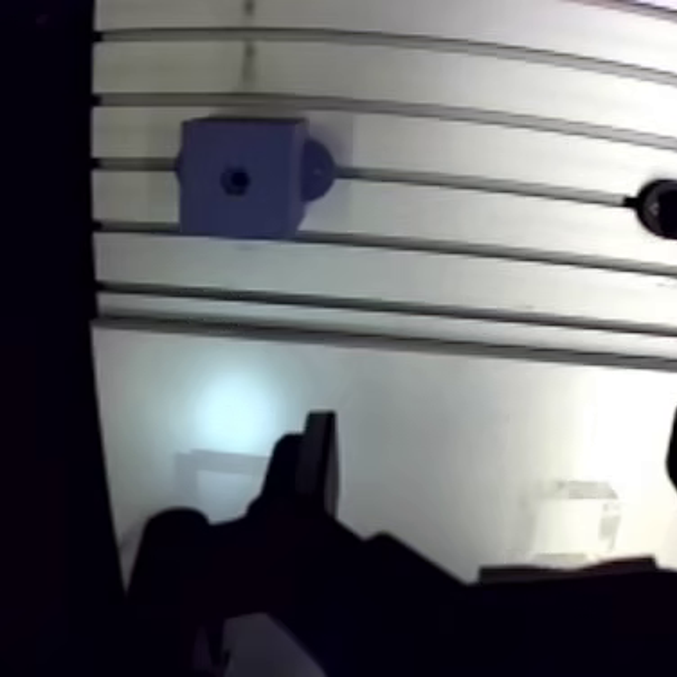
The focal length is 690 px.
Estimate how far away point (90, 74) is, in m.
0.470
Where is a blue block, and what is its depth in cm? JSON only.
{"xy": [256, 168], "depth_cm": 42.3}
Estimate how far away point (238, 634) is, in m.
0.638
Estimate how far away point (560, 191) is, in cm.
50.1
